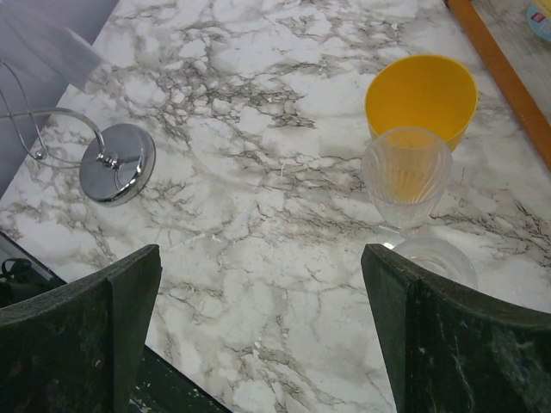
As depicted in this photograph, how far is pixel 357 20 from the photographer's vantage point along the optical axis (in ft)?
1.642

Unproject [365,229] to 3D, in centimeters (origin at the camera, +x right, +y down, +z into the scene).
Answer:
(10.7, 2.6, 41.2)

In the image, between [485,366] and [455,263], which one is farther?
[455,263]

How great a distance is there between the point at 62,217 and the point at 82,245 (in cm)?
7.9

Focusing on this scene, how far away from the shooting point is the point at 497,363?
6.1 centimetres

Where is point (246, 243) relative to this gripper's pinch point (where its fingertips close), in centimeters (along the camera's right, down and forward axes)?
(-3.4, 2.9, 31.0)

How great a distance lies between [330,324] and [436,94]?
0.268 m

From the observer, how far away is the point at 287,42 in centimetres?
53.2

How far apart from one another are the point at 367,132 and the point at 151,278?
0.376m

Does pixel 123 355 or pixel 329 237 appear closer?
pixel 123 355

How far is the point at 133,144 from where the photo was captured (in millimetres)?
558

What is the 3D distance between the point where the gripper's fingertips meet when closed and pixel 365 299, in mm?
278

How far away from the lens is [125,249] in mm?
525

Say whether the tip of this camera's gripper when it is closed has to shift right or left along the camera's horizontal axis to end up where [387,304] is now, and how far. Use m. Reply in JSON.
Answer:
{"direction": "right", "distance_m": 0.045}

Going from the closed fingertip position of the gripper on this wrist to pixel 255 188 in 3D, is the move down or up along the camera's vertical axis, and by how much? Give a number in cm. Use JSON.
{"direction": "up", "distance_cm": 4.7}

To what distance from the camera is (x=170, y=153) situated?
54.8 cm

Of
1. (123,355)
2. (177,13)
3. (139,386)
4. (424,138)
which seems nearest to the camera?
(123,355)

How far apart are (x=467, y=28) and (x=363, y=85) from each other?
140mm

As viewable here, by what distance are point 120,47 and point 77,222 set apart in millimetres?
357

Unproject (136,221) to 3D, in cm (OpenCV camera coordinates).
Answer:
(-22.2, 2.1, 53.3)

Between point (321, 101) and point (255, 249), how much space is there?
0.230 m

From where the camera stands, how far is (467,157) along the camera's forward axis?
395mm

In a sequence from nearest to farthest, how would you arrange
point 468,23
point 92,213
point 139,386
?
point 468,23, point 139,386, point 92,213

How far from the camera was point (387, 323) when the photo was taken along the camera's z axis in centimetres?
11.7

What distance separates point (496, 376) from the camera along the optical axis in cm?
6.3

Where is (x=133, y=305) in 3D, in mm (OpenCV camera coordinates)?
(-50, 34, 118)

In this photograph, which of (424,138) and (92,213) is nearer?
(424,138)
